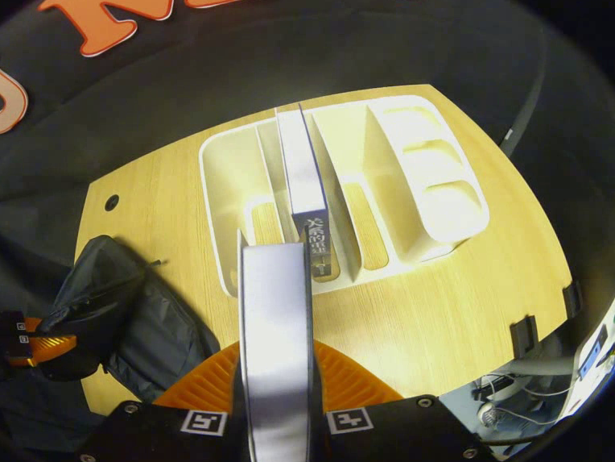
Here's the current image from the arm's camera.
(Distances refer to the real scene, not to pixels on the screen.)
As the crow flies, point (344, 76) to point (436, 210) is 43.3cm.
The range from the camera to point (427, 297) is 36.1cm.
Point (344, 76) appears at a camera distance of 49.4cm.
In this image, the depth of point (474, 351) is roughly 31.0cm.
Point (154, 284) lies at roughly 38.4cm from the camera.
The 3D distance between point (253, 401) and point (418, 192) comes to 28.7cm.
